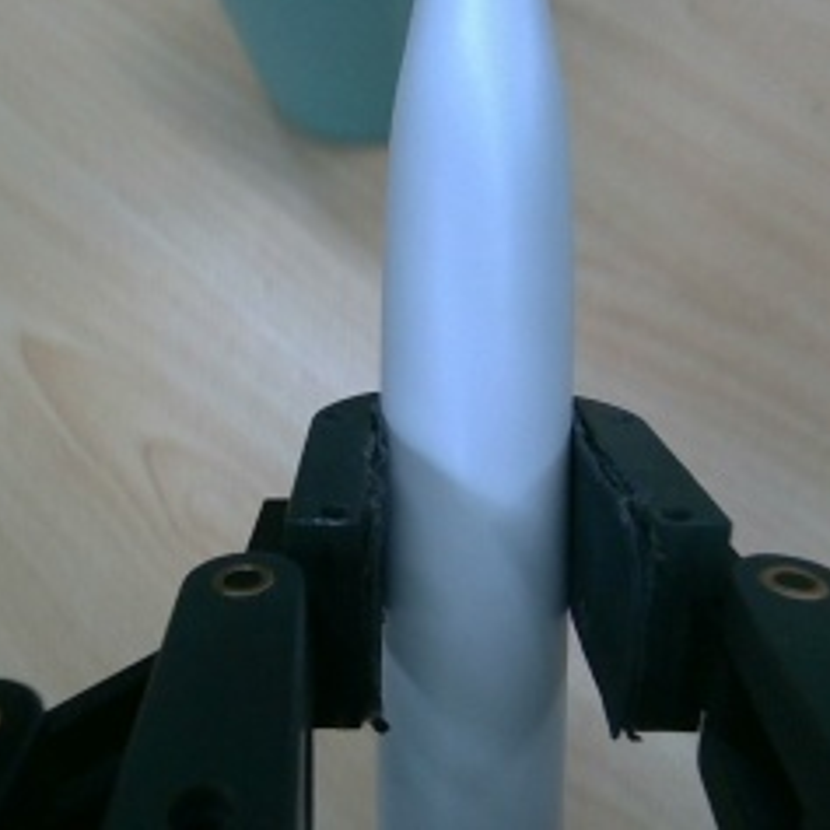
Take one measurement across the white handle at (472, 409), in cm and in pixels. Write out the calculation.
Physical size ≈ 2.2 cm
Opposite edges: (382, 409), (568, 410)
Apparent size = √((568 - 382)² + (410 - 409)²) = 186 px
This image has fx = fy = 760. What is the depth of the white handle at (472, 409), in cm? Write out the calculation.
Distance = focal length × physical size / apparent size = 760 × 2.2 / 186 = 9.0 cm
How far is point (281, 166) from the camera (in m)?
0.250
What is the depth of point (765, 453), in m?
0.200
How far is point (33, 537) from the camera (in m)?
0.209
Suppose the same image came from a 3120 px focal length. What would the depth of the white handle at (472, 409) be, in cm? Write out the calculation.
Distance = focal length × physical size / apparent size = 3120 × 2.2 / 186 = 36.9 cm
